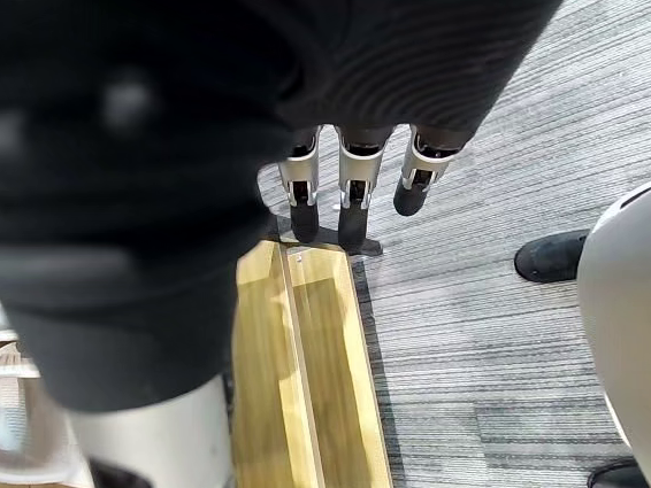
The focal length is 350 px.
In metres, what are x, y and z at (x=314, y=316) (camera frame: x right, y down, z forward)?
(-0.018, 0.117, 0.548)

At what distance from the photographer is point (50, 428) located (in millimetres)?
232

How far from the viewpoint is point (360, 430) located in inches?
19.59

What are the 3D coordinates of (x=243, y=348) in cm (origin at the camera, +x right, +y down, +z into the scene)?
(-9.2, 11.8, 38.3)

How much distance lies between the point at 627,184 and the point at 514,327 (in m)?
0.23

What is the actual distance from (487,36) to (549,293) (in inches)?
20.31

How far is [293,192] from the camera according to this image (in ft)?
0.49

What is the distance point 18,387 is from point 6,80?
0.29m

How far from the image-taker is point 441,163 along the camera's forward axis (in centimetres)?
13.0

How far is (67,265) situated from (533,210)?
55.9 cm

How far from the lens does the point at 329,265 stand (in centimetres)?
54.7

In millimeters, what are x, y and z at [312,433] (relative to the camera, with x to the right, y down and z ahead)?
(-14, 201, 358)

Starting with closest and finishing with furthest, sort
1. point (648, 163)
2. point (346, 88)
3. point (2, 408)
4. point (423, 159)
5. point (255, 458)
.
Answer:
point (346, 88), point (423, 159), point (2, 408), point (255, 458), point (648, 163)

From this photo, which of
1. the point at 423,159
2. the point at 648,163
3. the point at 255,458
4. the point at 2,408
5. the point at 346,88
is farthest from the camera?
the point at 648,163

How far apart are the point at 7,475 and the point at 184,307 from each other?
29.7 cm

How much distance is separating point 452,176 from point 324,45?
538mm

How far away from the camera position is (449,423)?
526mm

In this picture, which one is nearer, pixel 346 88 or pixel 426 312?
pixel 346 88

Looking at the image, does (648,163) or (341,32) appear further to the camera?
(648,163)

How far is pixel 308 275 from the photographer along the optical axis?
56.2 cm

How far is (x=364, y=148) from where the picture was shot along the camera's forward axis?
0.415 ft

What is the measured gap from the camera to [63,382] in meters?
0.05

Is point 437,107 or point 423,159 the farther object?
point 423,159
